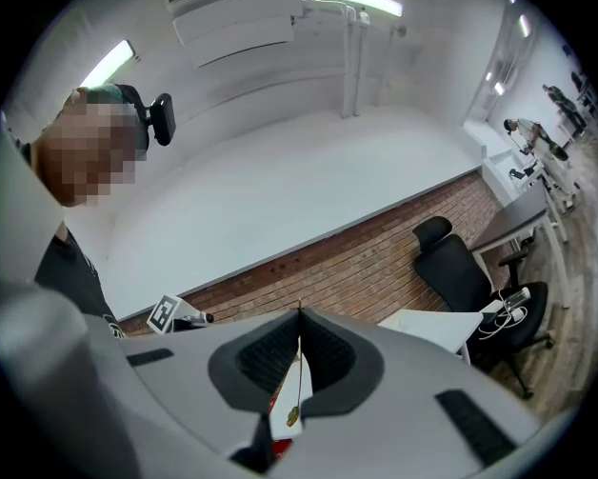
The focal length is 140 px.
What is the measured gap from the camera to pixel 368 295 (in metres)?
0.880

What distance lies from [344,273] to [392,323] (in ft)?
1.458

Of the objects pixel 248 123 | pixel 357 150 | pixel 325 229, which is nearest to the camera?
pixel 325 229

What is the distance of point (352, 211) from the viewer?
3.178ft

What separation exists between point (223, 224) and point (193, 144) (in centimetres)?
133.6

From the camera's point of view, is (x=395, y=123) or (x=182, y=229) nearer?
(x=182, y=229)

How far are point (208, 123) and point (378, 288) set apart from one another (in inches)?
94.11

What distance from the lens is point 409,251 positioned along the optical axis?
3.124 ft

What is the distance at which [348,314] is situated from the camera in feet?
2.798

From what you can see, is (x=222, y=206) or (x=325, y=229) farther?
(x=222, y=206)

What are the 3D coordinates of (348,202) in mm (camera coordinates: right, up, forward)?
(365, 272, 1000)

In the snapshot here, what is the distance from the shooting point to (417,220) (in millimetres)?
1038

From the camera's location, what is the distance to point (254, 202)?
1.092 m

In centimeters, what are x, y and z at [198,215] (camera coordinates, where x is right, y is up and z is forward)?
(-89.1, 21.0, 111.9)

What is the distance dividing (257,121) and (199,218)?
1.417m

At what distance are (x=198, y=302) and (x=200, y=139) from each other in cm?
184.1

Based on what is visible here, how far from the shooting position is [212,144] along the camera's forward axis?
1.492 metres

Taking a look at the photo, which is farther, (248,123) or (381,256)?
(248,123)

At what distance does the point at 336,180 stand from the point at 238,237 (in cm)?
87.7

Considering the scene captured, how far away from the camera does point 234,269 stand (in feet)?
2.971

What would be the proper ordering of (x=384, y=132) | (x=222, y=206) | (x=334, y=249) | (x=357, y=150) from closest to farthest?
(x=334, y=249) → (x=222, y=206) → (x=357, y=150) → (x=384, y=132)

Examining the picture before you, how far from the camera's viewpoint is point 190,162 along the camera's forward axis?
147.8cm

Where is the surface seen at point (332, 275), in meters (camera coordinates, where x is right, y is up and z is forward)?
(0.233, -0.251, 0.963)
